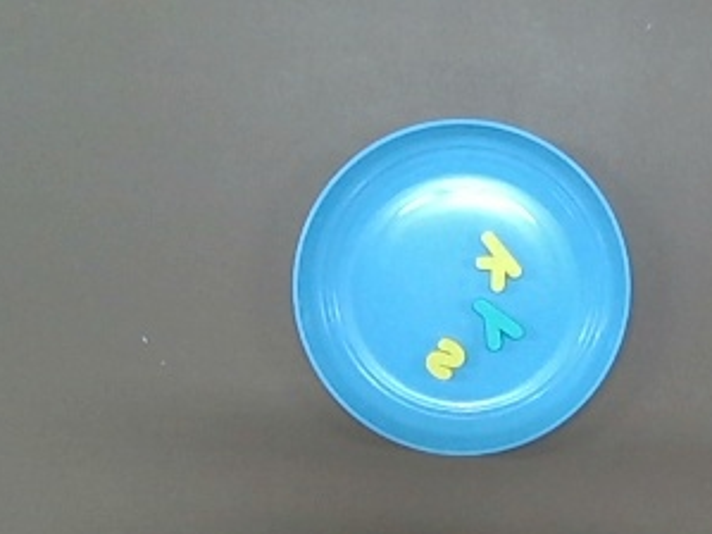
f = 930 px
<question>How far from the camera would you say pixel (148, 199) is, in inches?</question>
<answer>Around 23.2in.</answer>
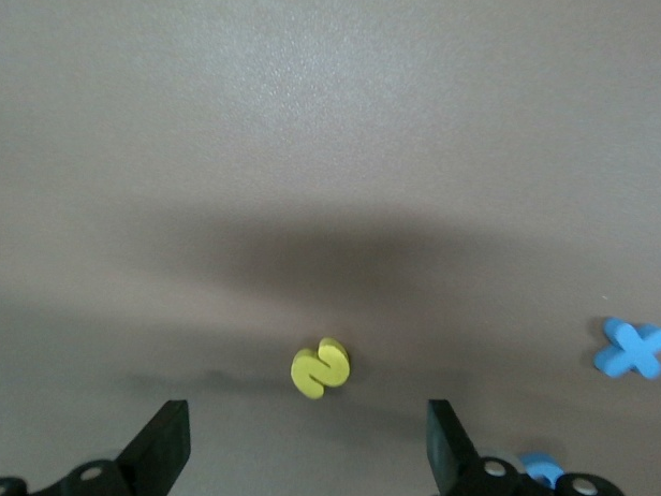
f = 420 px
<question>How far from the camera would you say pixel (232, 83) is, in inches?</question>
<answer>Around 6.1in.</answer>
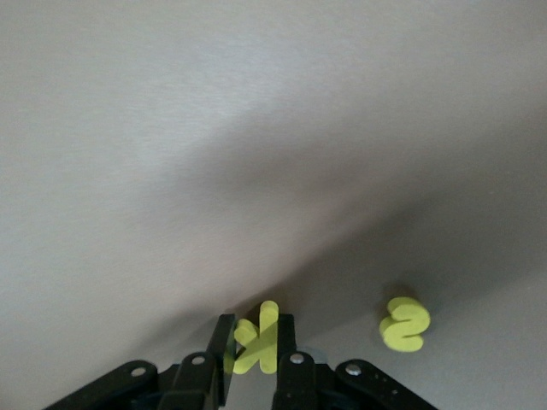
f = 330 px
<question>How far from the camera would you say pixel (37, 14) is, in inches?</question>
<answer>Around 5.3in.</answer>
